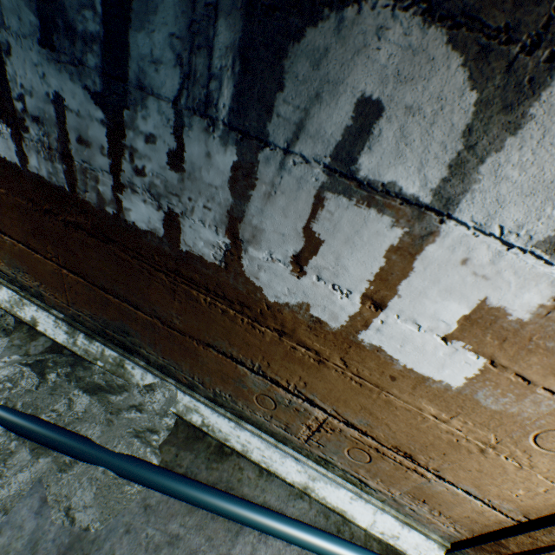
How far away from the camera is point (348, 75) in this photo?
64 centimetres

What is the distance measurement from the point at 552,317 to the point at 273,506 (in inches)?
59.8

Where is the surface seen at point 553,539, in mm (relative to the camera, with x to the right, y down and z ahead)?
(1074, 1020, 1079)

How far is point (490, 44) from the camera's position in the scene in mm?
536

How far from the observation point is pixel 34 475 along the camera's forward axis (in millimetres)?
1286

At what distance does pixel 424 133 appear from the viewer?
0.64 meters

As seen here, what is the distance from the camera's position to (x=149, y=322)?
144cm

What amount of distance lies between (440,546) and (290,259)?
1720mm

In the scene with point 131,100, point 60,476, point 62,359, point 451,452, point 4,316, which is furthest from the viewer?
point 4,316

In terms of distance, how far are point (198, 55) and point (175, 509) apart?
1839 millimetres

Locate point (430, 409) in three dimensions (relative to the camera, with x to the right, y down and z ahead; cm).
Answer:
(57, 49, 104)

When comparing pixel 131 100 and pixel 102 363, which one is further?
pixel 102 363

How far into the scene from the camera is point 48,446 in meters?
1.34

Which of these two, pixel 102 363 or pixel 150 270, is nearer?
pixel 150 270

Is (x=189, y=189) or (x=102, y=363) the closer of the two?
(x=189, y=189)

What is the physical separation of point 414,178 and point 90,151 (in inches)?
43.7

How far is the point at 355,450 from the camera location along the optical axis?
4.36 ft

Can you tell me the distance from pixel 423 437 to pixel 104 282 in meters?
1.63

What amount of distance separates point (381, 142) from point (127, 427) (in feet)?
5.65

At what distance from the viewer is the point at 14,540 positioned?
113 cm

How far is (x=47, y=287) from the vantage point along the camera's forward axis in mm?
1666

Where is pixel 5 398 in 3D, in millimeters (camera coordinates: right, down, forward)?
(-1378, 613, 1406)

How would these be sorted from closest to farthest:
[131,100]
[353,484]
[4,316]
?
[131,100]
[353,484]
[4,316]
